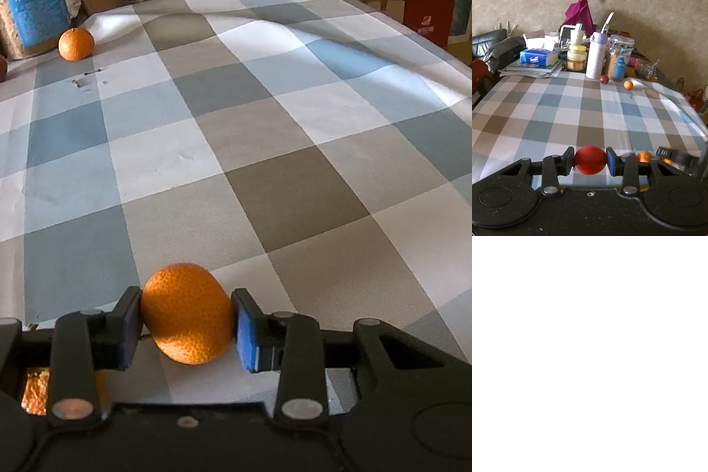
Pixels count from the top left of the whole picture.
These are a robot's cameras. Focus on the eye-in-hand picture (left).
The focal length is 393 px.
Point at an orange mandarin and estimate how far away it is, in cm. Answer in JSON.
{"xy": [186, 312], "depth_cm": 12.0}
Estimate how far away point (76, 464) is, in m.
0.04
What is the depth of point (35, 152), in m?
0.27
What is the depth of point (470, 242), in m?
0.17
